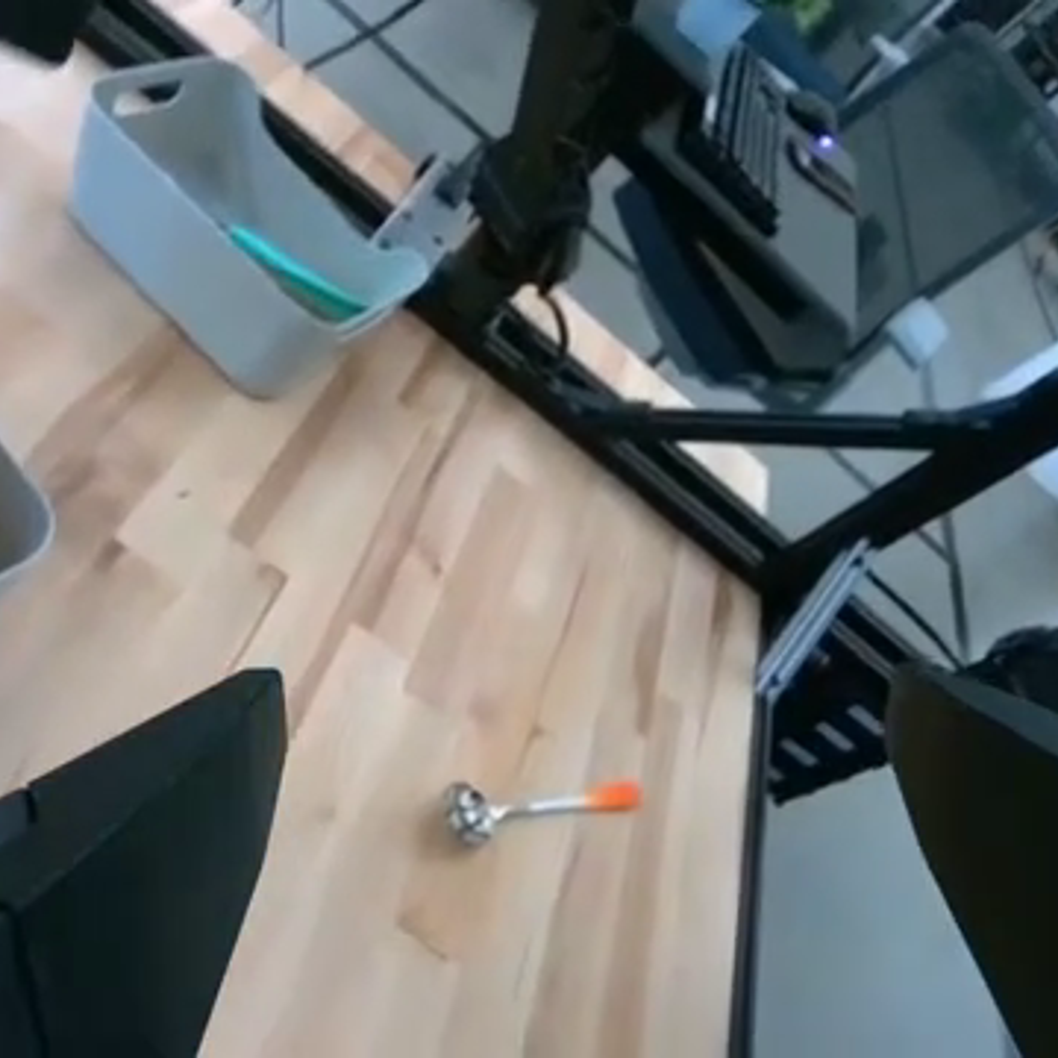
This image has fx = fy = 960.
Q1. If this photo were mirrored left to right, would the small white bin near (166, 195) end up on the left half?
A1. no

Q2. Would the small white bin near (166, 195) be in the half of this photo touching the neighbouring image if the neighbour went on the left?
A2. yes

